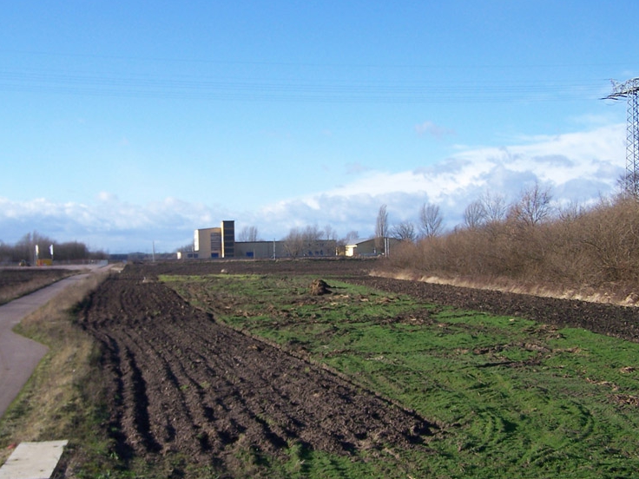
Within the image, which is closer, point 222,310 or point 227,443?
point 227,443

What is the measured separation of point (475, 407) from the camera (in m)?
11.2

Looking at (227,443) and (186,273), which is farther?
(186,273)

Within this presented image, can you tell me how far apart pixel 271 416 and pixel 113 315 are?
2148 centimetres

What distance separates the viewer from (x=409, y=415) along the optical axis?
36.2ft

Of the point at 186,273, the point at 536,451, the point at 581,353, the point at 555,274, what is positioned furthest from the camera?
the point at 186,273

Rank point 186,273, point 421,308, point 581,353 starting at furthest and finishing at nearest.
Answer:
point 186,273 > point 421,308 > point 581,353

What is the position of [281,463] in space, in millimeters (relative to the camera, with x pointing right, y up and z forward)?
(-499, -2956, 8645)

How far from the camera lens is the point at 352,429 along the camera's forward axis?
33.0ft

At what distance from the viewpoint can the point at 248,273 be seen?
6664 centimetres

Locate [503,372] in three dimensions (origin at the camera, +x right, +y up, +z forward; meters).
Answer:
(3.83, -2.79, 13.97)

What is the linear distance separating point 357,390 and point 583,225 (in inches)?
896

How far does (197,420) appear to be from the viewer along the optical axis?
11.0 meters

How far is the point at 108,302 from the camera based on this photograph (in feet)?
123

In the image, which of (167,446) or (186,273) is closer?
(167,446)

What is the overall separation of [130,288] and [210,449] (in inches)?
1625

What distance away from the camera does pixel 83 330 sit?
25.2m

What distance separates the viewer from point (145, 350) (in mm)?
20014

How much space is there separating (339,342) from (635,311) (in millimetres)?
11237

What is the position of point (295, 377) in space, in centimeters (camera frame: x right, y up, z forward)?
(-53, -303, 1437)

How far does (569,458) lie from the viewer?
8511 mm

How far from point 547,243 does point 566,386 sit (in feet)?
79.5

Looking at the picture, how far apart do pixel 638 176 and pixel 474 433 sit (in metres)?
31.8
